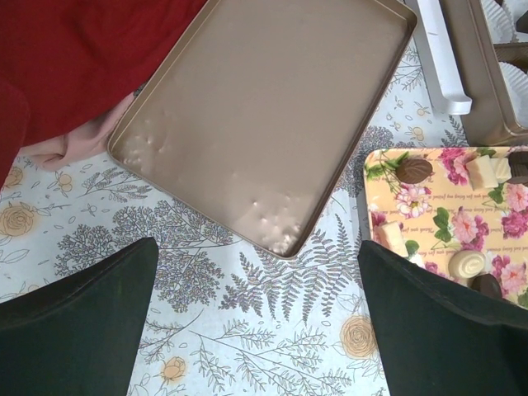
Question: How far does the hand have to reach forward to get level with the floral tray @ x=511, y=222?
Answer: Along where the gripper points, the separation between its tips and the floral tray @ x=511, y=222 is 0.150 metres.

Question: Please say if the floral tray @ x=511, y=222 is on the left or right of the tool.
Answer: With respect to the fingers, the floral tray @ x=511, y=222 is located on the right.

